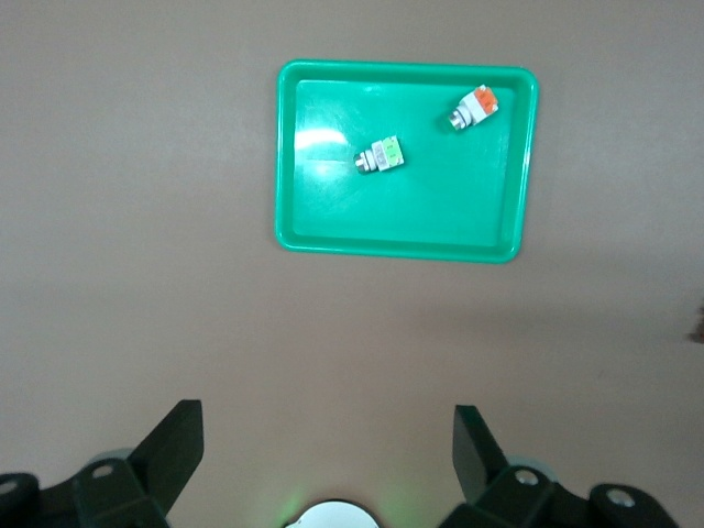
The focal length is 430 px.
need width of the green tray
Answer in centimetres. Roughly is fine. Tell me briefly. Around 34cm, I'd say.
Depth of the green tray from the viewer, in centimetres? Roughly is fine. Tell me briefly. About 60cm from the camera.
